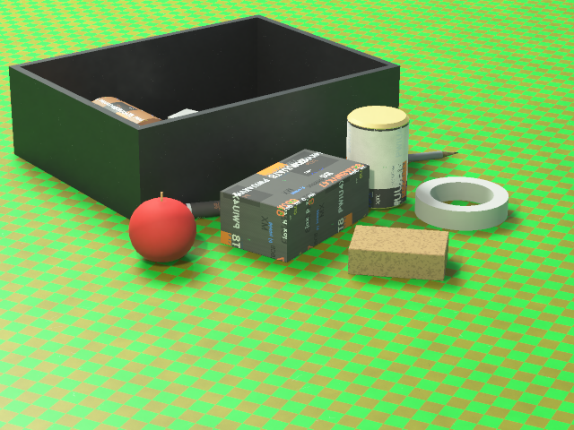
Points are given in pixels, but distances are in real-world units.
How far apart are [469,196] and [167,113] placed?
483 mm

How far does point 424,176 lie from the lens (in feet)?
6.711

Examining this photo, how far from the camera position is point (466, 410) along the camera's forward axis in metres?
1.498

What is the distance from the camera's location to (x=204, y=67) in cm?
224.6

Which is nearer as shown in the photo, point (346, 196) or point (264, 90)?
point (346, 196)

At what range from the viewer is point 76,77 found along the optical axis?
212.0 cm

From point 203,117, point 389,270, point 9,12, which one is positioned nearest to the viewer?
point 389,270

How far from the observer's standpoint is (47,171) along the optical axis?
204.5 centimetres

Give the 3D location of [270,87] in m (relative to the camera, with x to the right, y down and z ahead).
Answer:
(-0.023, -0.181, 2.292)

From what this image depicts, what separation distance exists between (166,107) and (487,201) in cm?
51.0

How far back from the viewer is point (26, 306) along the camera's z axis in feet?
5.557

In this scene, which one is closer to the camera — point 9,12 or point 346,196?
point 346,196

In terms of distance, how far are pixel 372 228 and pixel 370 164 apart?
0.419 ft

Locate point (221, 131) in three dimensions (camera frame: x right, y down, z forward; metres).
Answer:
(-0.077, -0.100, 1.923)

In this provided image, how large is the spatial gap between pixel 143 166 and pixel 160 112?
36.7cm

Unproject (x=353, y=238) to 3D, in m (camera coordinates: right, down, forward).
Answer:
(0.074, 0.026, 1.785)

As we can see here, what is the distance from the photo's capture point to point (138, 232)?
1.767m

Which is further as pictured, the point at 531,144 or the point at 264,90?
the point at 264,90

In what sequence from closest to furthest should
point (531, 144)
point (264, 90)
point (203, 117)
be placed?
point (203, 117) → point (531, 144) → point (264, 90)

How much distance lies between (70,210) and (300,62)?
0.450 metres

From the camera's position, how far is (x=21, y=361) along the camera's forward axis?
1582 millimetres

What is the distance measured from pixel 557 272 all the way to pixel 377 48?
850 millimetres

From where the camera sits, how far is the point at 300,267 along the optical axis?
1.789m
